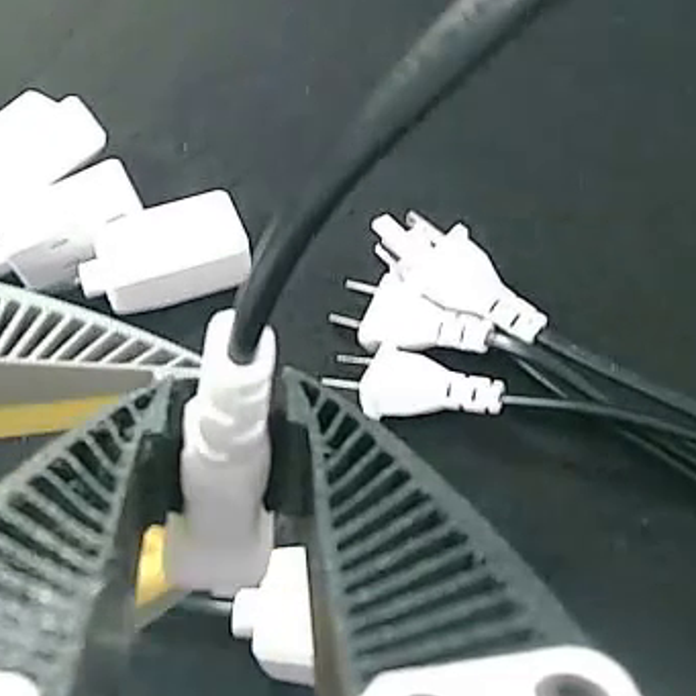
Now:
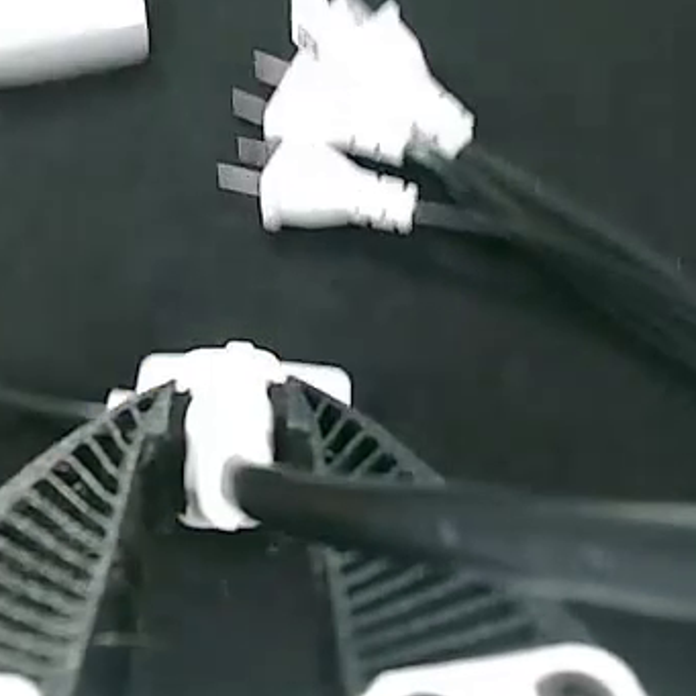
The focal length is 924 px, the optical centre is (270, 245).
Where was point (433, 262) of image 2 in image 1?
[528, 446]
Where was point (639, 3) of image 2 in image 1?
[688, 205]
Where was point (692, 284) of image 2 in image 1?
out of view
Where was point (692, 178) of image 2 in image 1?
out of view
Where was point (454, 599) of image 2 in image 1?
on the gripper
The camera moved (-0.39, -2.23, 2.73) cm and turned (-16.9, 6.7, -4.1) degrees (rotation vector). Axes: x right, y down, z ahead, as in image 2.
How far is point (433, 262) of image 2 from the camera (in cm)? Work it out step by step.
In image 1: (528, 446)
Lens distortion: small
With the camera's turn undone = (528, 446) rotated by (16.9, -6.7, 4.1) degrees = (405, 182)
Disparity in y = 182 − 262 = -80 px
Pixels from centre = 182 − 245 = -63 px
Depth = (focal length × move down − pixels from centre × move ahead) / disparity = (924 × (-2.23) − (-63) × 2.73) / (-80) = (-2060.52 − (-171.99)) / (-80) = -1888.53 / (-80) = 23.6 cm
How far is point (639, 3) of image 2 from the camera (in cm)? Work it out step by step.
In image 1: (688, 205)
Lens distortion: small
With the camera's turn undone = (688, 205) rotated by (16.9, -6.7, 4.1) degrees = (593, -44)
Disparity in y = -44 − 3 = -47 px
Pixels from centre = -44 − 245 = -289 px
Depth = (focal length × move down − pixels from centre × move ahead) / disparity = (924 × (-2.23) − (-289) × 2.73) / (-47) = (-2060.52 − (-788.97)) / (-47) = -1271.55 / (-47) = 27.1 cm
